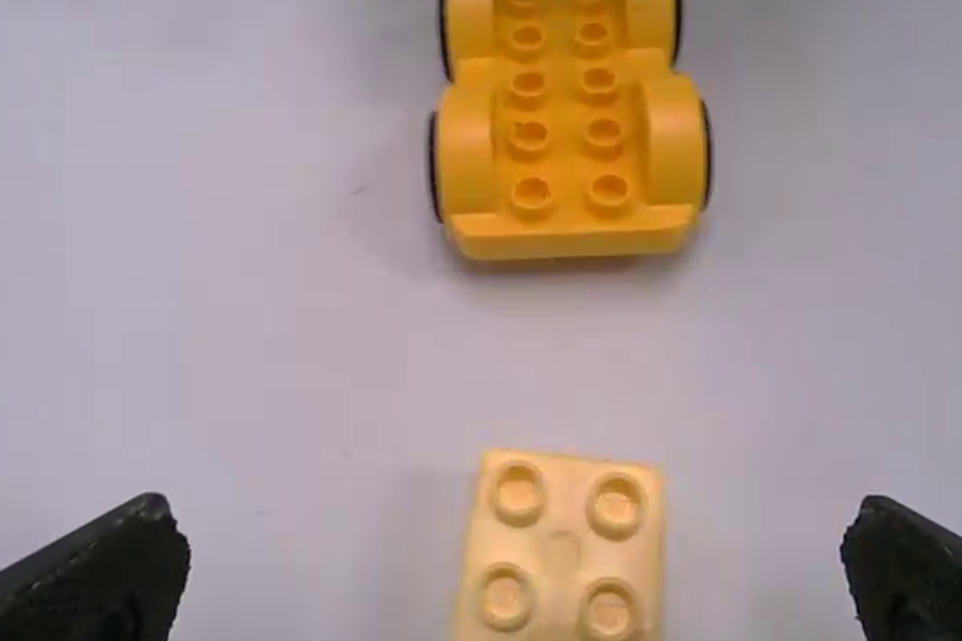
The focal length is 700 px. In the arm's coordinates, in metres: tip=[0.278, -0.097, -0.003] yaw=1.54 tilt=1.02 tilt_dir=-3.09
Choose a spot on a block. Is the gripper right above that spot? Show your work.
Block: pixel (556, 622)
Where the gripper would land: (525, 559)
Error right in the image ≈ 0.004 m
Error up in the image ≈ -0.009 m
Image right, in the arm's axes = (cos(yaw), sin(yaw)) = (cos(1.54), sin(1.54)) = (0.031, 1.000)
Image up, in the arm's axes = (-sin(yaw), cos(yaw)) = (-1.000, 0.031)
Move = error right × image right + error up × image up = 0.004 × (0.031, 1.000) + (-0.009) × (-1.000, 0.031) = (0.009, 0.004) m
Target = tip + move = (0.278, -0.097) + (0.009, 0.004) = (0.287, -0.093) m
Length of the move = √(0.009² + 0.004²) = 0.010 m
Lined up (within 0.02 m)? 0.010 < 0.02, so yes
